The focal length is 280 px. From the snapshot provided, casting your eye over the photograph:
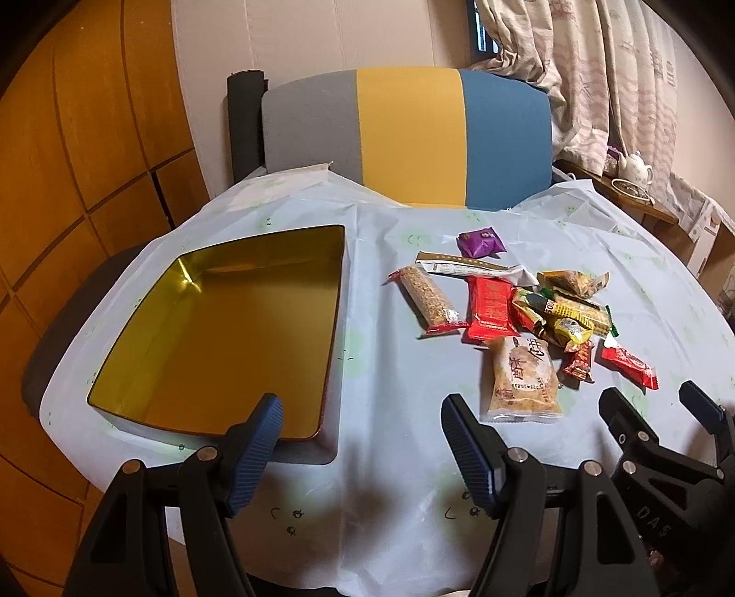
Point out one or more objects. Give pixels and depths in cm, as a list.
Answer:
- empty tin [221, 335]: 30.7 cm

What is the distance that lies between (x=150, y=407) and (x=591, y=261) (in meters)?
0.68

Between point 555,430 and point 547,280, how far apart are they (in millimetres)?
219

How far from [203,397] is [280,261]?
0.22 meters

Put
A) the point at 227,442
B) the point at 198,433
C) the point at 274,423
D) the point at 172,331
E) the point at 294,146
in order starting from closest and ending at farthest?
the point at 227,442
the point at 274,423
the point at 198,433
the point at 172,331
the point at 294,146

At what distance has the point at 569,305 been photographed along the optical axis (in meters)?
0.28

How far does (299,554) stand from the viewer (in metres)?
0.14

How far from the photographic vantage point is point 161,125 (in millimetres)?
797

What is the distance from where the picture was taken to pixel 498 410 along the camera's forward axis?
0.652ft

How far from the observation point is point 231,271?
39.8 centimetres

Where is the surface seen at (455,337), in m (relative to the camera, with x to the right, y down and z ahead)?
(0.094, 0.018, 0.271)

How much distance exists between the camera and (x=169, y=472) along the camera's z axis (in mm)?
63

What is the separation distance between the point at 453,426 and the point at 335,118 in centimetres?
106.1

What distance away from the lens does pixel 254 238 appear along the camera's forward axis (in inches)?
14.26

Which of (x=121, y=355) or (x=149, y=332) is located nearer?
(x=121, y=355)

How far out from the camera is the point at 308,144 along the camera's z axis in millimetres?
881

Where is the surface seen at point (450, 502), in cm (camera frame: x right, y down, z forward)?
(6.4, 13.0, 16.4)

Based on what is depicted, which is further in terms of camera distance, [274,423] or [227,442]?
[274,423]
